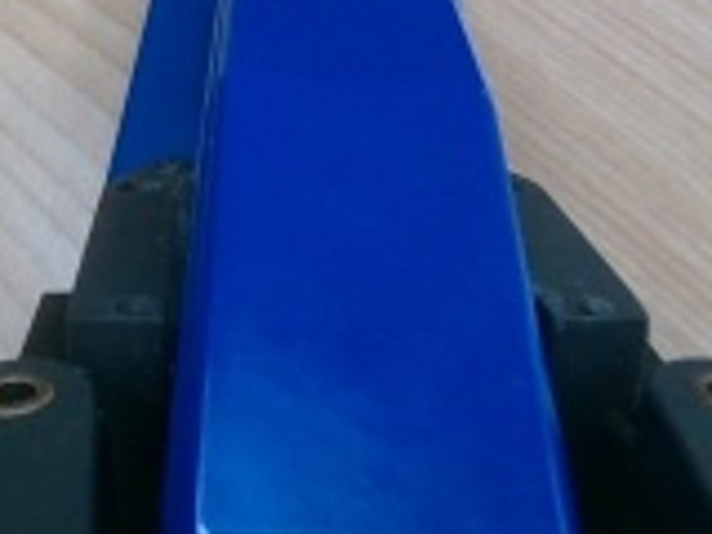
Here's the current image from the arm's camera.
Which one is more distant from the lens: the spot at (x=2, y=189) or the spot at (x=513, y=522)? the spot at (x=2, y=189)
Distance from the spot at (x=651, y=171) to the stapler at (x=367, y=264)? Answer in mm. 91 millimeters
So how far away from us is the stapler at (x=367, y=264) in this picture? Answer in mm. 76 millimeters
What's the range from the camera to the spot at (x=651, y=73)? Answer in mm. 166 millimeters
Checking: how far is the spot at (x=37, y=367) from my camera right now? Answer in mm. 72 millimeters
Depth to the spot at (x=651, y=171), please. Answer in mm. 154 millimeters
